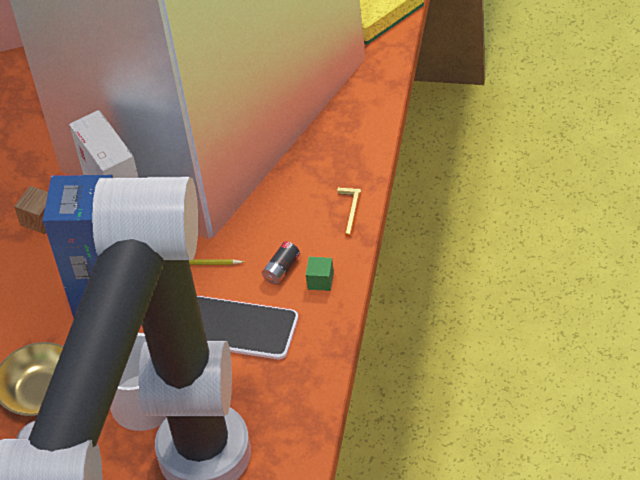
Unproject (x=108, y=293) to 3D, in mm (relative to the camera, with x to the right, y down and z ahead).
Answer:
(-200, 51, 1764)

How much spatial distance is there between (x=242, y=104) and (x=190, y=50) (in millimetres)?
171

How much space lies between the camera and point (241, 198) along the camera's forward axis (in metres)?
2.357

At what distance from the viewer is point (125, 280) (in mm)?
1766

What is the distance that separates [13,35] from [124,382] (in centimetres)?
60.8

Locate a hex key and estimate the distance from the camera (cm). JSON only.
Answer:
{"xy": [353, 207], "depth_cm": 233.5}

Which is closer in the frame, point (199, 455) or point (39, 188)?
point (199, 455)

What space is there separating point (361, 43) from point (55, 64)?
447 millimetres

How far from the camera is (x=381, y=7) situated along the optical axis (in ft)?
8.270

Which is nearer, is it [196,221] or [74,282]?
[196,221]

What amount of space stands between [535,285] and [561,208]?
0.172 metres

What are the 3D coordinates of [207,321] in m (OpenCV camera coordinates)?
(-0.135, 0.098, 2.241)

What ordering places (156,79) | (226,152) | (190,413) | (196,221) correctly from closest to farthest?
(196,221), (190,413), (156,79), (226,152)

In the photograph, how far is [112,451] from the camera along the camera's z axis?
214.4cm

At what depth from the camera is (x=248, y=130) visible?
7.555 ft

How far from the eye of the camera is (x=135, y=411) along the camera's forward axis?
2.128 meters

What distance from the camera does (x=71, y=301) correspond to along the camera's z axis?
2.221 metres

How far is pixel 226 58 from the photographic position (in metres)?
2.187

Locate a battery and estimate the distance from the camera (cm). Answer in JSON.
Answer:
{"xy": [281, 263], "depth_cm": 226.7}
